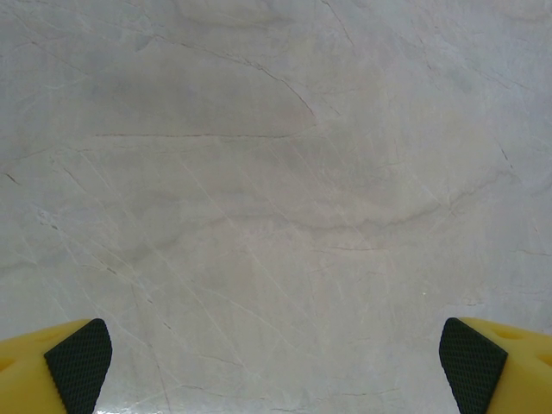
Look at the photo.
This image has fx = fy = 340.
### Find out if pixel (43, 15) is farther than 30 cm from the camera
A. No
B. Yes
A

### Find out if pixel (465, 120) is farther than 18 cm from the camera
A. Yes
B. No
A

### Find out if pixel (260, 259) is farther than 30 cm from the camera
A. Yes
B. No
B

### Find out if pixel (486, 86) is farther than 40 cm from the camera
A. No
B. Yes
A

